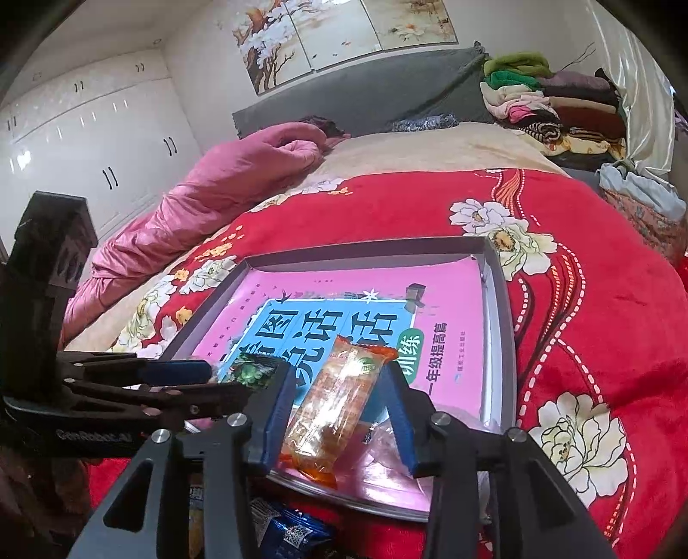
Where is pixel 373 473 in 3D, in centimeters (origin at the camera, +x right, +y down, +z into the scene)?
(1.8, 9.6, 12.5)

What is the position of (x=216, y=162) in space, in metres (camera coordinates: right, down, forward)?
(-0.393, -0.437, 0.683)

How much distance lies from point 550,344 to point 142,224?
1.027 metres

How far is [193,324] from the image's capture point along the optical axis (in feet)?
0.891

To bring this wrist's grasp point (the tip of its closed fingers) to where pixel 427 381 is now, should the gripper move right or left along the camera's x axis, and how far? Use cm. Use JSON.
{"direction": "right", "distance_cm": 5.6}

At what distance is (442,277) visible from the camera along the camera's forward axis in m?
0.229

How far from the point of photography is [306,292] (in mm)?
286

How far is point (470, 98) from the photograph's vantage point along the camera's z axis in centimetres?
124.7

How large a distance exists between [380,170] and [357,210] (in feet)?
1.026

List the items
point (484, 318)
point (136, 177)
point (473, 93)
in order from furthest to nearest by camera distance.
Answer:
point (136, 177) > point (473, 93) > point (484, 318)

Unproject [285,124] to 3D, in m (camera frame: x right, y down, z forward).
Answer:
(-0.273, -0.878, 1.078)

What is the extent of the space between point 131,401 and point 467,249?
276 millimetres

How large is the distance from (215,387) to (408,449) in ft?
0.356

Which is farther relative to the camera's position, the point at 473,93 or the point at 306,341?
the point at 473,93

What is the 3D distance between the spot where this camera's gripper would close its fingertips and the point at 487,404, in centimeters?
9.0

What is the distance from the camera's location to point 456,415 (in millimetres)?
133

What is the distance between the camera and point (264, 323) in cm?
26.9

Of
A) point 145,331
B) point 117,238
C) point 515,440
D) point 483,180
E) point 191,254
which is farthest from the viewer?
point 117,238

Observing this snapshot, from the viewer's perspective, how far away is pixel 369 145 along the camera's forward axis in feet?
3.692

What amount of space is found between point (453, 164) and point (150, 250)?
863mm

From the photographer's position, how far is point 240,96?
1838 mm

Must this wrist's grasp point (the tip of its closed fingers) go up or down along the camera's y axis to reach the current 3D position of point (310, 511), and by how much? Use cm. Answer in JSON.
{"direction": "down", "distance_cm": 8.0}

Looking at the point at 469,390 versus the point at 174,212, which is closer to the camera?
the point at 469,390

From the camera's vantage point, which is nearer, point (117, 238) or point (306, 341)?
point (306, 341)

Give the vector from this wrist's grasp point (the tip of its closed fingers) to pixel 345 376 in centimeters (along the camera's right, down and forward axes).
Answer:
(0.2, 1.0, 3.0)

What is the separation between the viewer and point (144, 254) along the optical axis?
2.007ft

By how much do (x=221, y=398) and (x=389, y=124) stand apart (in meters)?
2.005
